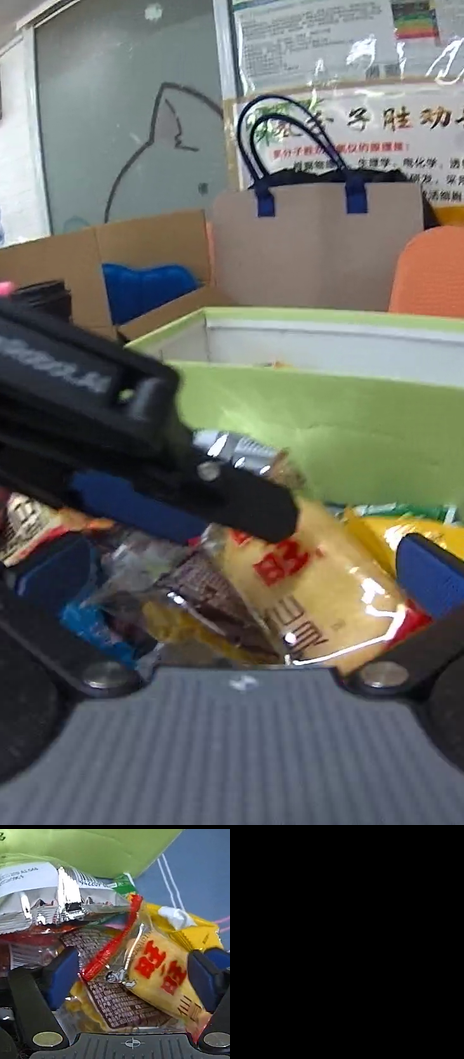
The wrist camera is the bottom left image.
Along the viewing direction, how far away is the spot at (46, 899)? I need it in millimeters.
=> 150 millimeters or so.
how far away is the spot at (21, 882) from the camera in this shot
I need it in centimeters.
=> Approximately 14.8 centimeters.
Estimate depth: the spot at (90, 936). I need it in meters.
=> About 0.172 meters.
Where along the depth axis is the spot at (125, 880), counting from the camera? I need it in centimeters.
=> Close to 26.8 centimeters.
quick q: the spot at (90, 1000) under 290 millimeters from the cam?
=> Yes
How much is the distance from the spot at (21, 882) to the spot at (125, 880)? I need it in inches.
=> About 5.4 inches apart.
